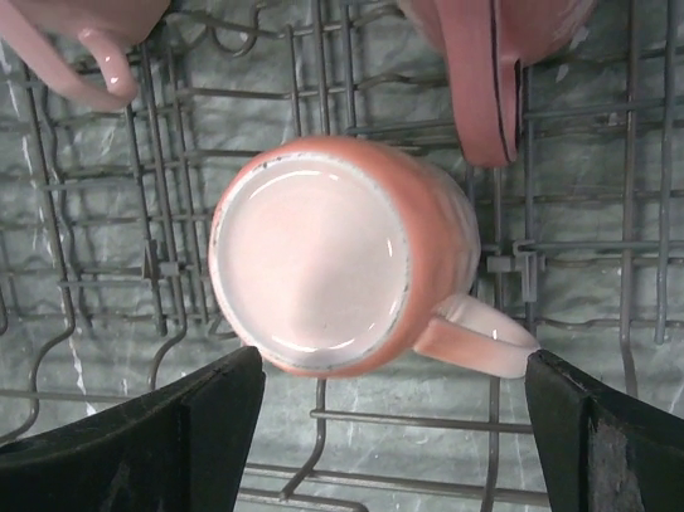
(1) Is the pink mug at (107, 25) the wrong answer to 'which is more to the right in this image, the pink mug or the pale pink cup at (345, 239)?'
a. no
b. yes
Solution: b. yes
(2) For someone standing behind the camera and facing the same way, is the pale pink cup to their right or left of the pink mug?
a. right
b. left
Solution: a. right
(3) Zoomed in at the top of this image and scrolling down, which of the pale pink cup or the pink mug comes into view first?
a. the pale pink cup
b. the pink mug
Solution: b. the pink mug
